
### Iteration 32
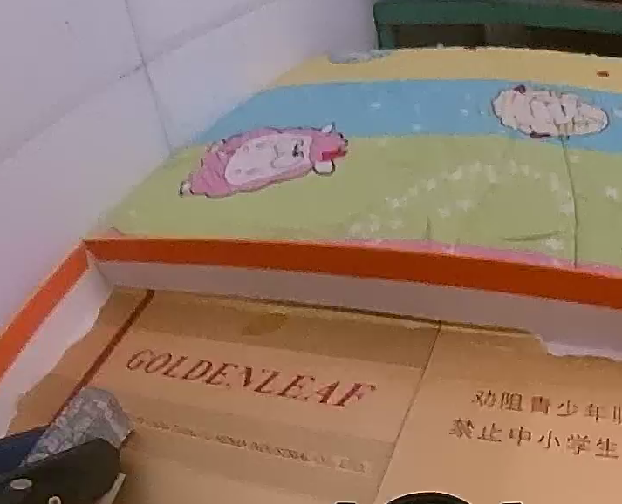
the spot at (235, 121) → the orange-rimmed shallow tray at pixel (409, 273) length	32cm
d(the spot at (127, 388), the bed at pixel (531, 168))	24cm

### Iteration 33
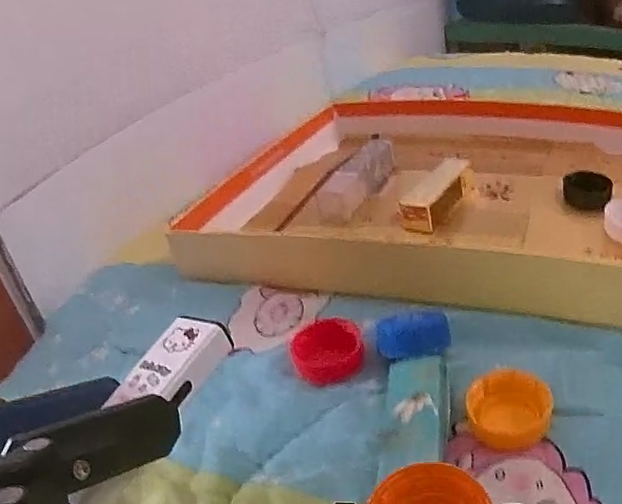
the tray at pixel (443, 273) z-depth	23cm
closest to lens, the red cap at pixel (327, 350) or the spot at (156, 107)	The red cap at pixel (327, 350)
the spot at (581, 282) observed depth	20cm
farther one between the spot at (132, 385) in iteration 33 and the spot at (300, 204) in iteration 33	The spot at (300, 204) in iteration 33
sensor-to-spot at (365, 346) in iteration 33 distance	23cm
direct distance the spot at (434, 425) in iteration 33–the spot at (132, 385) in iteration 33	10cm
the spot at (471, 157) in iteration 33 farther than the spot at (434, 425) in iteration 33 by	21cm
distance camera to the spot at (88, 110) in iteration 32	37cm
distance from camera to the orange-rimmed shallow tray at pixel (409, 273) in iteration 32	20cm
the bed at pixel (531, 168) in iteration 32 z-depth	30cm
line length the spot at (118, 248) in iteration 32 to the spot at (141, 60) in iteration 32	22cm
